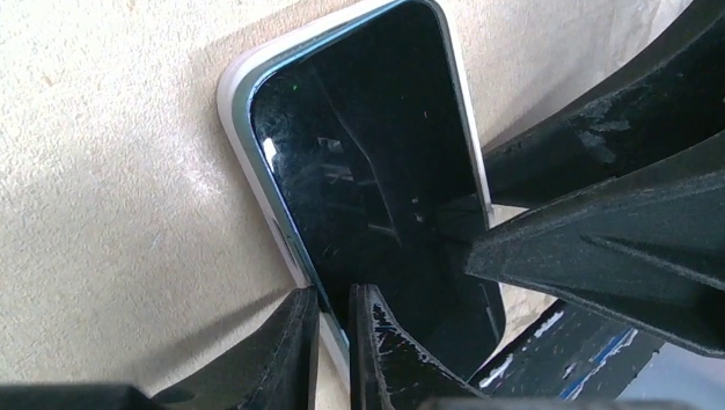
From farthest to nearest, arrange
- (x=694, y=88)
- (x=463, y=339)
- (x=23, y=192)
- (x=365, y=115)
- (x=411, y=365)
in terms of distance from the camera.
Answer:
(x=463, y=339), (x=694, y=88), (x=365, y=115), (x=23, y=192), (x=411, y=365)

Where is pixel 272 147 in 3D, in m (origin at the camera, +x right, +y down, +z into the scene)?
(-0.022, -0.014, 0.121)

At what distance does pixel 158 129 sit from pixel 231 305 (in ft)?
0.181

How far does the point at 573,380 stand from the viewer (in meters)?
0.293

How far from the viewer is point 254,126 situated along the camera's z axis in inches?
4.78

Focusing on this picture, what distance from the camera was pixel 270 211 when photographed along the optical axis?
0.134 m

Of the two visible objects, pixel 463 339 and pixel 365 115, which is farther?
pixel 463 339

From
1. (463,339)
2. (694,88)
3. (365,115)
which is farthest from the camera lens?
(463,339)

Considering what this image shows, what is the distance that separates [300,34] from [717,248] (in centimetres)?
12.9

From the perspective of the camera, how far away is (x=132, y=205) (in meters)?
0.122

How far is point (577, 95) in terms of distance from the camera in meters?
0.224

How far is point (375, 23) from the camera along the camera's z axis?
132 mm

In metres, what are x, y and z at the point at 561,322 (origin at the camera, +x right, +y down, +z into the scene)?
(0.107, 0.063, 0.267)

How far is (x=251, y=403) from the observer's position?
6.6cm

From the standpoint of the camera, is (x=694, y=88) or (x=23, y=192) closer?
(x=23, y=192)

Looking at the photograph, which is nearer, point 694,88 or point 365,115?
point 365,115

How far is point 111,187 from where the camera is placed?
0.388 feet

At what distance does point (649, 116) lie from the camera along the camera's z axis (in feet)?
0.547

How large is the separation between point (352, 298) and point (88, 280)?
6.8 centimetres

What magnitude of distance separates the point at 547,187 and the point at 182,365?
0.139m

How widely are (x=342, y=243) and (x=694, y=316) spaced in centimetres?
10.8

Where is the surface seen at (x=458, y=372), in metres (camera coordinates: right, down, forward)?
(0.037, 0.064, 0.190)
